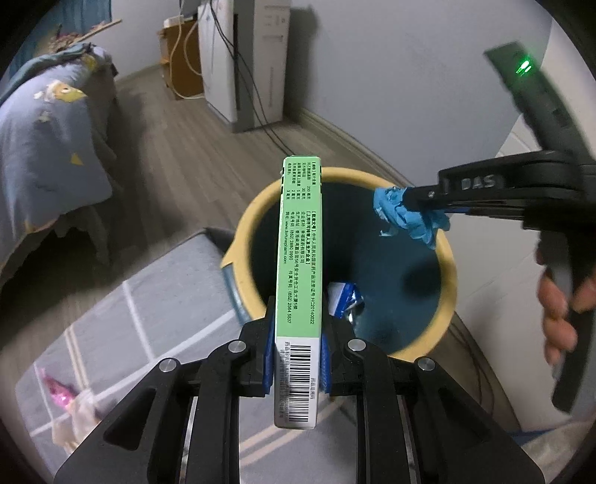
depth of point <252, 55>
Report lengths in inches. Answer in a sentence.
The distance from the camera to point <252, 55> is 22.5 inches.
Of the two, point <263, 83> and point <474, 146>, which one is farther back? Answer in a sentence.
Between point <474, 146> and point <263, 83>, the one that lies farther from the camera is point <263, 83>.
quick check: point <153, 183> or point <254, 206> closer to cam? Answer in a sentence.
Checking point <153, 183> against point <254, 206>, the one with less depth is point <254, 206>.
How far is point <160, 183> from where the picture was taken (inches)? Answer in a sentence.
The camera is separated from point <160, 183> by 25.1 inches.
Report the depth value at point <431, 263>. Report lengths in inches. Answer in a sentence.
Looking through the camera, point <431, 263> is about 10.4 inches away.
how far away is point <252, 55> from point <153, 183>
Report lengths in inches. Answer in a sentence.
Point <153, 183> and point <252, 55> sit about 21.8 inches from each other.
